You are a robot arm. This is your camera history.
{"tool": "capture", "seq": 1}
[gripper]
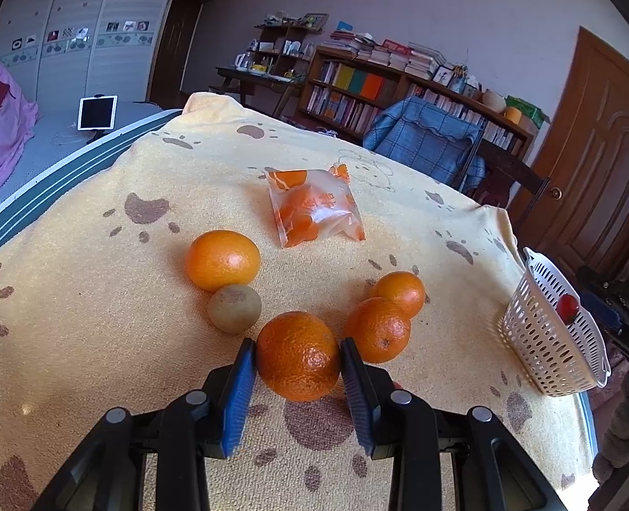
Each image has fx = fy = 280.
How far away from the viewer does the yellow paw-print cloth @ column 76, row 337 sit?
about 103 mm

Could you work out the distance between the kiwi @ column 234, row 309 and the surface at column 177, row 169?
about 189 mm

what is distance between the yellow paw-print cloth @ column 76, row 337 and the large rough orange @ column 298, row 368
about 123 mm

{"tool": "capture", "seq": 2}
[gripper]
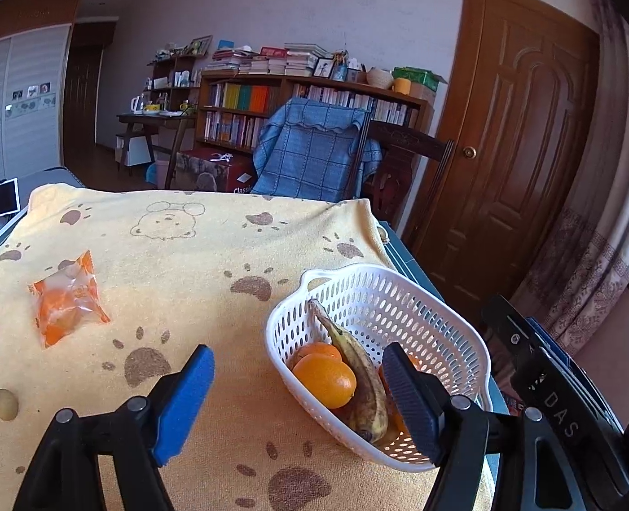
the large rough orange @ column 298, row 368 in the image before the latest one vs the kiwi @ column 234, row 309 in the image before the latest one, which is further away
the kiwi

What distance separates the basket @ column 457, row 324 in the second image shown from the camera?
about 233 mm

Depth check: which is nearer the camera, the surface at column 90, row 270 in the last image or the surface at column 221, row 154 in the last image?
the surface at column 90, row 270 in the last image

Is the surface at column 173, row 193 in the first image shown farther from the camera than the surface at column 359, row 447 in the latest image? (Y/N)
Y

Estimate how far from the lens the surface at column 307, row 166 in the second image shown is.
about 1325 mm

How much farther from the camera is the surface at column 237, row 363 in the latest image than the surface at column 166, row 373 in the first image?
109 mm

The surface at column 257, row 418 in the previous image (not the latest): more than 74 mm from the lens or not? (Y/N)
Y

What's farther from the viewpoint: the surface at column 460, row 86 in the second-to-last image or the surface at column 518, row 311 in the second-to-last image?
the surface at column 460, row 86 in the second-to-last image

